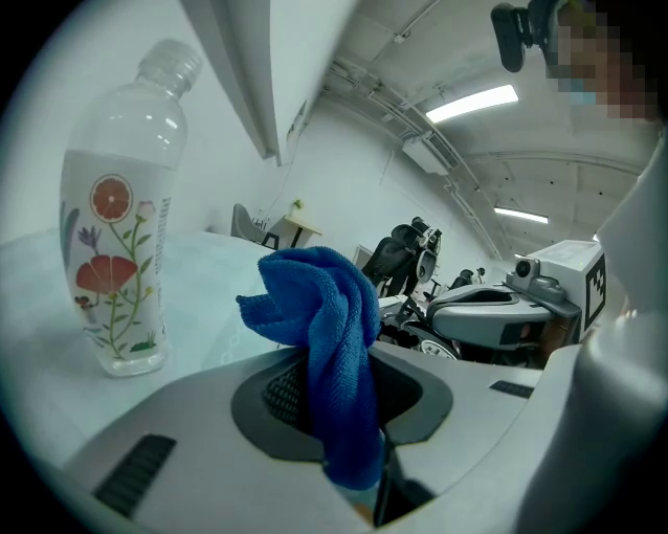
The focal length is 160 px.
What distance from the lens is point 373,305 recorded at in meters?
0.094

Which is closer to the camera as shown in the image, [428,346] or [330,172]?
[428,346]

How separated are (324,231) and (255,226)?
5.542 ft

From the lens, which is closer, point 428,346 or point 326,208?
point 428,346

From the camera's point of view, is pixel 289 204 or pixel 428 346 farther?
pixel 289 204

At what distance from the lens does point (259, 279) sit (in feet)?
1.034

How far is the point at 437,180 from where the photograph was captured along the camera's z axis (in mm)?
3124

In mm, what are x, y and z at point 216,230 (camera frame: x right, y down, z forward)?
(-970, -297, 1111)

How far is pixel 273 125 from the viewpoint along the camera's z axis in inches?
37.41

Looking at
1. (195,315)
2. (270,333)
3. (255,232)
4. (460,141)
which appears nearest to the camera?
(270,333)

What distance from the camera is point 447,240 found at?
12.401 ft

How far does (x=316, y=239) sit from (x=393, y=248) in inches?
73.45

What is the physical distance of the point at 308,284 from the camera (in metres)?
0.090

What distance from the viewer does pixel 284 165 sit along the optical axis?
2279 millimetres

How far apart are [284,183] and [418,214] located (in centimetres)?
289.5

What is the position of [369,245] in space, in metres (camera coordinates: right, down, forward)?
(0.714, -0.438, 3.153)

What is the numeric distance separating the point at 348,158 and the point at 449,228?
326.5cm

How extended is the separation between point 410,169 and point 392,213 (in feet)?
3.604

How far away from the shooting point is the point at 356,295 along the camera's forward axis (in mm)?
90

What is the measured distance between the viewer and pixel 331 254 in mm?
99

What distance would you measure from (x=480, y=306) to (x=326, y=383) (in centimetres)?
12.6

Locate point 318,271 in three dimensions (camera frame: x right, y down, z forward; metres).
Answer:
(-0.009, 0.003, 0.090)

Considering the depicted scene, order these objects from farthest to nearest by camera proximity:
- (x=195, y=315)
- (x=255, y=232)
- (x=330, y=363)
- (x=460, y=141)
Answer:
(x=460, y=141)
(x=255, y=232)
(x=195, y=315)
(x=330, y=363)
